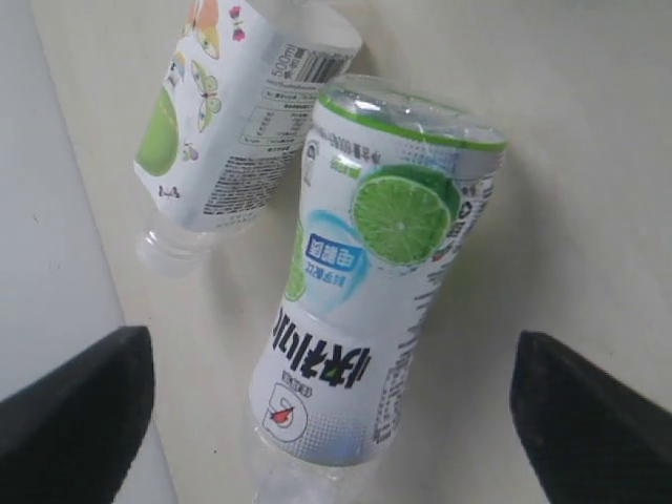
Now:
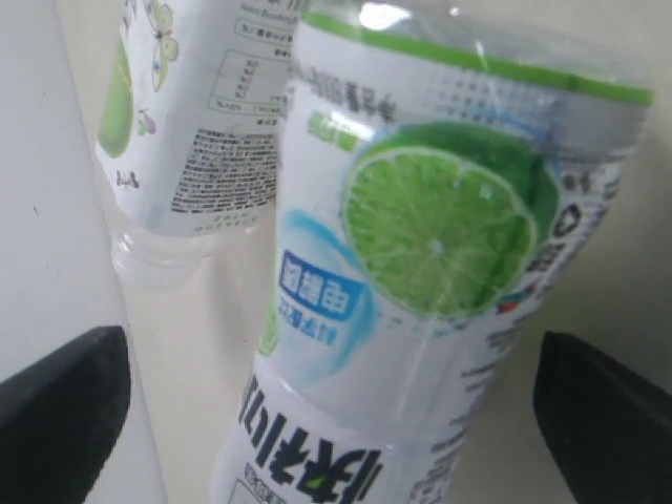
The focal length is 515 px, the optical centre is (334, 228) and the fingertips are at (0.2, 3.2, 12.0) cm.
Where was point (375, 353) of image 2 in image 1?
[368, 288]
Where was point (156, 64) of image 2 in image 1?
[202, 114]
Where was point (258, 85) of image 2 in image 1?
[272, 126]
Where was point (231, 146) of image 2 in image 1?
[249, 166]
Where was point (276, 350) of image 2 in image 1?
[304, 295]
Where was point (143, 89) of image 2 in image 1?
[189, 130]
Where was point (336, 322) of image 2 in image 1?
[345, 272]
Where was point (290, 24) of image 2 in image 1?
[295, 89]
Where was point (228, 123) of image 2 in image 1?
[250, 152]
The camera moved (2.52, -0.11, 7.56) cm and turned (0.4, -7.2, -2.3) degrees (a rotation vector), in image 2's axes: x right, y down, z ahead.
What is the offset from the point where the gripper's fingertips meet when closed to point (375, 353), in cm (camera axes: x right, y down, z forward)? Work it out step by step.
Match in image 1: (368, 288)
Lens distortion: small
With the camera's turn undone = (368, 288) rotated by (-0.4, 7.2, 2.3) degrees = (431, 295)
Parallax in y = 295 - 353 = -58 px
Pixels from centre = 295 - 228 = 67 px
Depth = (focal length * move down - pixels from centre * move ahead) / parallax = (515 * (-0.11) - 67 * 7.56) / (-58) = (-56.65 - 506.52) / (-58) = -563.17 / (-58) = 9.7 cm
Right of the camera = (x - centre x) * depth / focal length = (375 - 334) * 9.7 / 515 = 0.8 cm
Down from the camera = (y - centre y) * depth / focal length = (353 - 228) * 9.7 / 515 = 2.4 cm
From the fingertips = (right, down, depth) - fingertips = (0.8, 2.4, 9.7) - (0.2, 3.2, 12.0) = (0.6, -0.8, -2.3) cm
Between the fingers? maybe
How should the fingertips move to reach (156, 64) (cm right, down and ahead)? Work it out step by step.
Match in image 1: (202, 114)
Lens distortion: small
With the camera's turn undone = (202, 114) rotated by (-0.4, 7.2, 2.3) degrees = (274, 117)
Parallax in x = 274 - 156 = 118 px
Pixels from centre = 274 - 334 = -60 px
Depth = (focal length * move right - pixels from centre * move ahead) / parallax = (515 * 2.52 - (-60) * 7.56) / 118 = (1297.8 - (-453.6)) / 118 = 1751.4 / 118 = 14.8 cm
Right of the camera = (x - centre x) * depth / focal length = (156 - 334) * 14.8 / 515 = -5.1 cm
Down from the camera = (y - centre y) * depth / focal length = (64 - 228) * 14.8 / 515 = -4.7 cm
From the fingertips = (right, down, depth) - fingertips = (-5.1, -4.7, 14.8) - (0.2, 3.2, 12.0) = (-5.3, -7.9, 2.8) cm
Between the fingers? no
